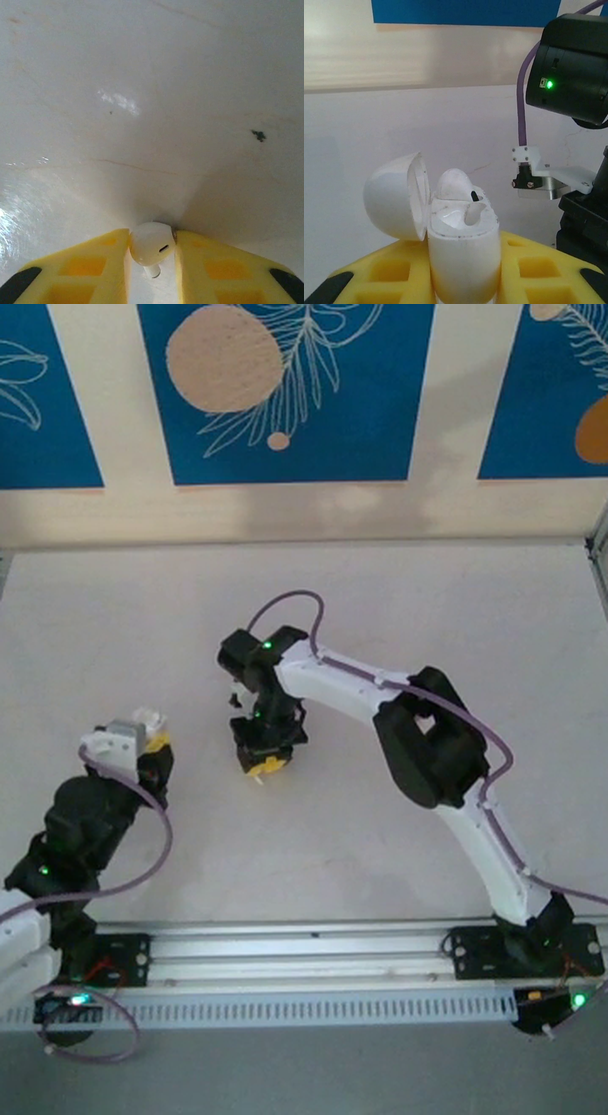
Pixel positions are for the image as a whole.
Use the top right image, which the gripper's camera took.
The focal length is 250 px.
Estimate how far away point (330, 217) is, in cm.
27.2
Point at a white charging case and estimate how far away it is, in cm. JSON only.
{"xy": [463, 256], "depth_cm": 6.0}
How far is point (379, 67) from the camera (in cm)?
53.7
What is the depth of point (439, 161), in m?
0.365
